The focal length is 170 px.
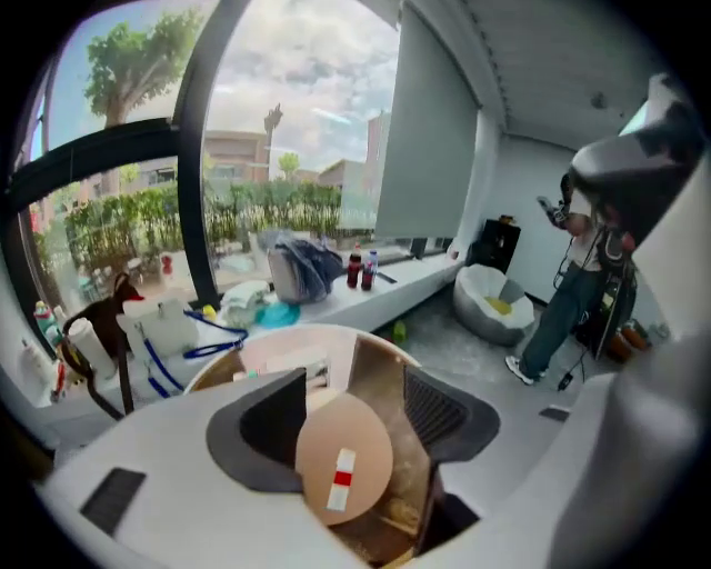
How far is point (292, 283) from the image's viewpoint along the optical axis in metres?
0.649

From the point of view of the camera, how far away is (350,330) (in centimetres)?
52.1

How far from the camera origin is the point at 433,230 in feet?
4.943

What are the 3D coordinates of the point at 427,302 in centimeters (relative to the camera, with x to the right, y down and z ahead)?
(72.9, 16.6, 163.3)

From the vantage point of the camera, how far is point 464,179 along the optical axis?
1542 millimetres

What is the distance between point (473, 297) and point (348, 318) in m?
1.094

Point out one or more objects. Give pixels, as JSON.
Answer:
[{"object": "wrapper", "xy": [341, 480]}]

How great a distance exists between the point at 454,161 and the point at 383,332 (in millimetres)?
1723

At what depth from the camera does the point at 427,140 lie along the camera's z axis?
92.6cm

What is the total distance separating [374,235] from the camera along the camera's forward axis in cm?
100.0

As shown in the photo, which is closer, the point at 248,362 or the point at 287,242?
the point at 248,362

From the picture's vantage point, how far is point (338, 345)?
502 millimetres

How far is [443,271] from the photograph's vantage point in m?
1.566

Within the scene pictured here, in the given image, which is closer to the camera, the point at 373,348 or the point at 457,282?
the point at 373,348

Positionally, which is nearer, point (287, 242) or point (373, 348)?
point (373, 348)

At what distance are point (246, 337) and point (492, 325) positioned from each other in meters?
1.567

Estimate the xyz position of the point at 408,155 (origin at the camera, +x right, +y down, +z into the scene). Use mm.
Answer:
(332, -833, 876)

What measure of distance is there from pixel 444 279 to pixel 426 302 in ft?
1.268
